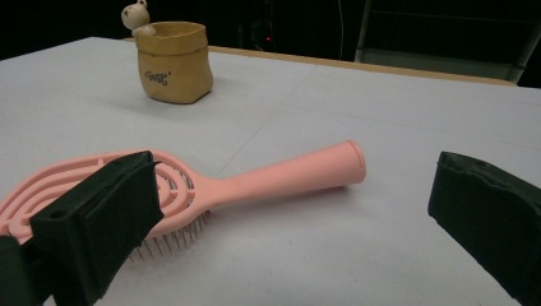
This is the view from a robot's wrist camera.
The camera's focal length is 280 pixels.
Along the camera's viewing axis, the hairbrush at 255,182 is 17.2 centimetres out.
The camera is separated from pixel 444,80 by 36.4 centimetres.
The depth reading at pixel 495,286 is 14.3 centimetres.
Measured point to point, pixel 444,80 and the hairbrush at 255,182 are 32.8 centimetres apart.
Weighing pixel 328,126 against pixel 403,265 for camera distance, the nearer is pixel 403,265.
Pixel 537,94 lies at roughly 32.2 centimetres from the camera.
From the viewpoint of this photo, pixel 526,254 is 6.2 centimetres away.
